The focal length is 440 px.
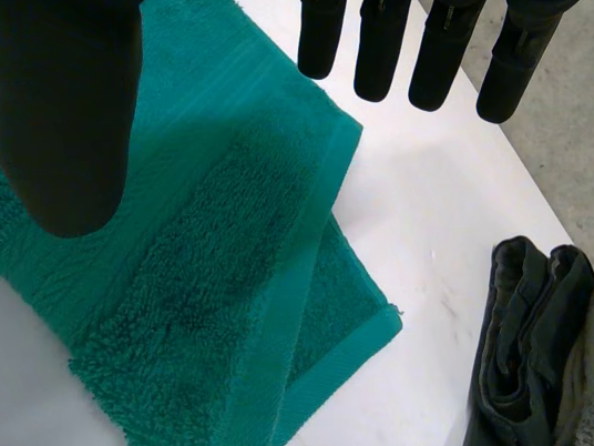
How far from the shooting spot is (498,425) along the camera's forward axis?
0.779 ft

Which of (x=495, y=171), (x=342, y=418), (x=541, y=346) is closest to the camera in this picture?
(x=342, y=418)

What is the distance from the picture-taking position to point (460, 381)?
10.69 inches

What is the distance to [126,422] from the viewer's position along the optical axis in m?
0.151

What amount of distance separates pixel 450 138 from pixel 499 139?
0.154m

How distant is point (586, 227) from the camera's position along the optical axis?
0.572 m

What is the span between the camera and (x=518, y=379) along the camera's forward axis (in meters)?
0.262

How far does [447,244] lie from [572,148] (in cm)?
34.6

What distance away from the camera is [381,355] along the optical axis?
0.792ft

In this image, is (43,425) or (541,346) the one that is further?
(541,346)

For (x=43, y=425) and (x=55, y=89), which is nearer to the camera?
(x=55, y=89)

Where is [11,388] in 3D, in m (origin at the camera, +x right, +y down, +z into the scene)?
(-0.088, 0.051, 0.138)

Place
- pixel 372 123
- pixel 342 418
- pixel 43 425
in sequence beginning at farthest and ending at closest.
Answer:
pixel 372 123
pixel 342 418
pixel 43 425

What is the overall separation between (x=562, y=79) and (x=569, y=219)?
0.187m

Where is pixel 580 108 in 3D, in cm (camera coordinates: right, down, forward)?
(36.3, -14.7, 53.9)

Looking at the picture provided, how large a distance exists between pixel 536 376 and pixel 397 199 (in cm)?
14.5

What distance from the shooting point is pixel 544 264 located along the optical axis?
0.338 metres

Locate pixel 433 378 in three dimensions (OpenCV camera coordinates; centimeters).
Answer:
(8.1, 9.2, 25.8)

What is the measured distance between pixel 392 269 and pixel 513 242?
14.5 centimetres

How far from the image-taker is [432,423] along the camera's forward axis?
24.1 cm

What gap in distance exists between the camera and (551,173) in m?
0.578

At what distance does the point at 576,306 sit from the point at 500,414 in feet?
0.399

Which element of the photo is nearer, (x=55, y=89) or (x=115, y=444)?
(x=55, y=89)
